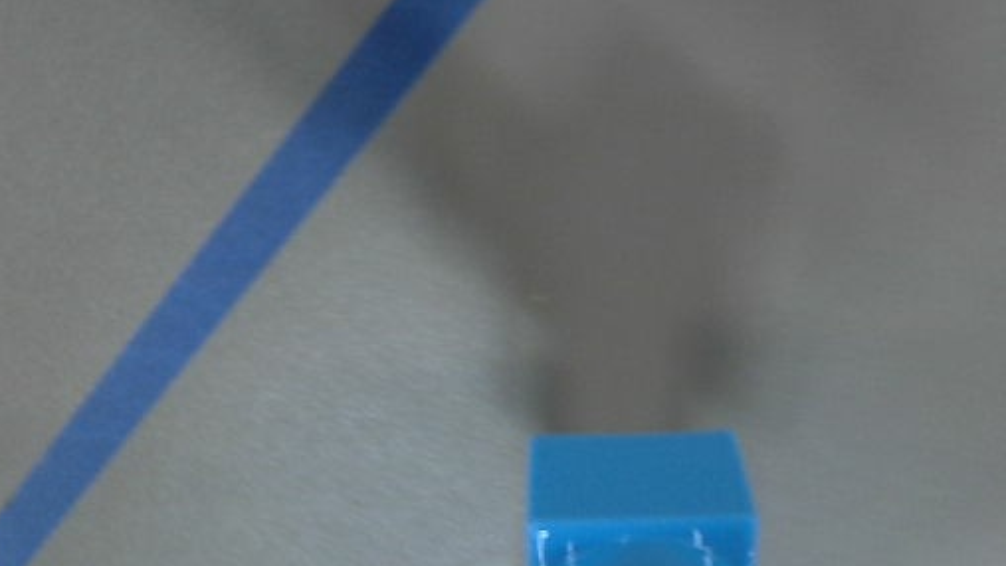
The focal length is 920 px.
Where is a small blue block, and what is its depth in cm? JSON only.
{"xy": [642, 525], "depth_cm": 13.5}
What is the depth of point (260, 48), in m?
0.14
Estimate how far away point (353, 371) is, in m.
0.17
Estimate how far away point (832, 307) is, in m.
0.17
